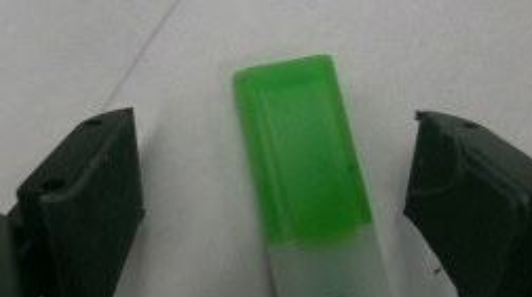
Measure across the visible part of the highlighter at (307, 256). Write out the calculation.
Physical size ≈ 2.3 cm
Opposite edges: (269, 264), (377, 242)
Apparent size = √((377 − 269)² + (264 − 242)²) = 110 px
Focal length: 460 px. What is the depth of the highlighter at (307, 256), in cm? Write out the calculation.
Depth = focal length × physical size / apparent size = 460 × 2.3 / 110 = 9.6 cm
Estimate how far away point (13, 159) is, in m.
0.108
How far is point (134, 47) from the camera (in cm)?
11.3
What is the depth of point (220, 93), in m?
0.113
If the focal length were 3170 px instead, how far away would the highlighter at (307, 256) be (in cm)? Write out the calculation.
Depth = focal length × physical size / apparent size = 3170 × 2.3 / 110 = 66.3 cm
